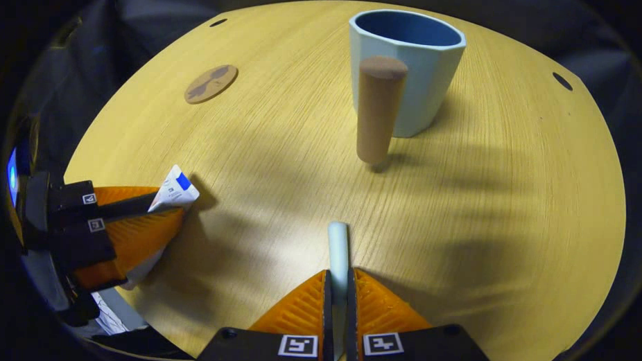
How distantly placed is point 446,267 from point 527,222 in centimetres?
9.2

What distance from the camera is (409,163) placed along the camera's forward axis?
165mm

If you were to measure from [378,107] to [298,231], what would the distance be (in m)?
0.109

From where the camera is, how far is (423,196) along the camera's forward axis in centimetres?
15.2

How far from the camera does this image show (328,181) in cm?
16.8

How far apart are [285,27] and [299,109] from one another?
258 millimetres

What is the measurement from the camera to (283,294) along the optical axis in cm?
13.8

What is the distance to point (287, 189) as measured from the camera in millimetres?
171

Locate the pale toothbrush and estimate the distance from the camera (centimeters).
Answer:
(337, 251), 13.7 centimeters

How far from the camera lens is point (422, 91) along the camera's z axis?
0.121 m

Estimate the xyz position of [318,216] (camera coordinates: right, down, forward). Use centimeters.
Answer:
(-0.2, 2.9, 15.8)

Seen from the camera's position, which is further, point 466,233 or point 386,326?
point 466,233

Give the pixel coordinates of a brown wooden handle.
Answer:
[377,109]

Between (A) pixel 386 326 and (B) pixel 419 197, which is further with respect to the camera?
(B) pixel 419 197

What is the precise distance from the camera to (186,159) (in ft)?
0.660

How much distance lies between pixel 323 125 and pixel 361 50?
3.52 inches

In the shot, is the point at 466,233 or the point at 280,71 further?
the point at 280,71

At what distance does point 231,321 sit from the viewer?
0.432ft

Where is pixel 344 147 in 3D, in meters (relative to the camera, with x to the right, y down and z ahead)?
(0.019, -0.031, 0.179)

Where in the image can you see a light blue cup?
(408, 69)
